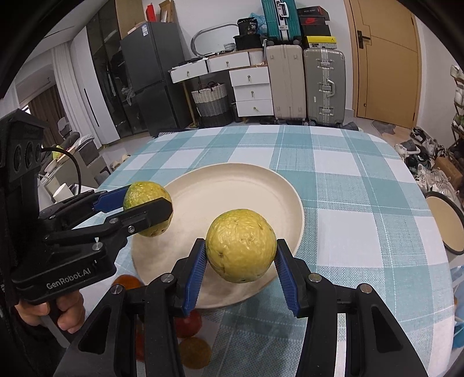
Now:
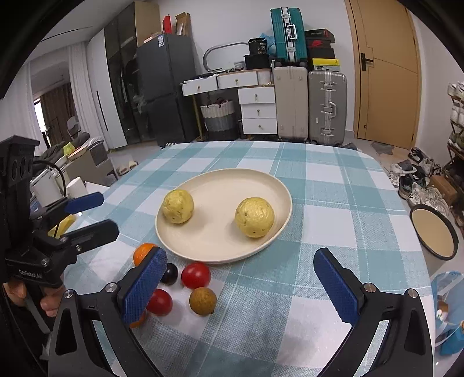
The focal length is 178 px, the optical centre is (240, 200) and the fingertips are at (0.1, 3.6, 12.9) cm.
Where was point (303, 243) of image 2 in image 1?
[319, 265]
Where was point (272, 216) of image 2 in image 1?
[270, 239]
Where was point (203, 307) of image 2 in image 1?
[195, 363]
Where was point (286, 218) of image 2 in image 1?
[298, 230]
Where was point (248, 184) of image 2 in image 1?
[245, 183]
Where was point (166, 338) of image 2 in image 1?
out of view
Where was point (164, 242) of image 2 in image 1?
[140, 272]
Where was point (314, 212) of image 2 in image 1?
[330, 218]
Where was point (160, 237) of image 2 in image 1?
[137, 267]
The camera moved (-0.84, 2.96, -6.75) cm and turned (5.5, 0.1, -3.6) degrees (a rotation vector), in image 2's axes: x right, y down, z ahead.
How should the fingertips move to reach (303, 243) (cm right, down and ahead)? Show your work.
Same point in image 1: (319, 265)
Lens distortion: too large to triangulate
Depth ~ 21.7 cm
Right of the camera ~ 8.3 cm
Down from the camera ~ 5.6 cm
From the fingertips = (right, down, depth) - fingertips = (8.3, 5.6, 21.7) - (0.1, 3.6, 12.9) = (8.2, 2.0, 8.8) cm
If I closed now, would that point be between the fingertips? no
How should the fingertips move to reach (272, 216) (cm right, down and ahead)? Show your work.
Same point in image 1: (270, 239)
Lens distortion: small
Without the rotation = (270, 239) rotated by (-5.5, -0.1, 3.6) degrees = (267, 259)
Parallax in y = 259 - 216 = 43 px
Pixels from centre = 259 - 200 = 59 px
Depth = (focal length * move down - pixels from centre * move ahead) / parallax = (178 * 2.96 - 59 * (-6.75)) / 43 = (526.88 - (-398.25)) / 43 = 925.13 / 43 = 21.5 cm
Right of the camera = (x - centre x) * depth / focal length = (272 - 240) * 21.5 / 178 = 3.9 cm
Down from the camera = (y - centre y) * depth / focal length = (216 - 200) * 21.5 / 178 = 1.9 cm
From the fingertips = (right, down, depth) - fingertips = (3.9, 1.9, 21.5) - (0.1, 3.6, 12.9) = (3.8, -1.7, 8.6) cm
If I closed now, would that point be between the fingertips? no
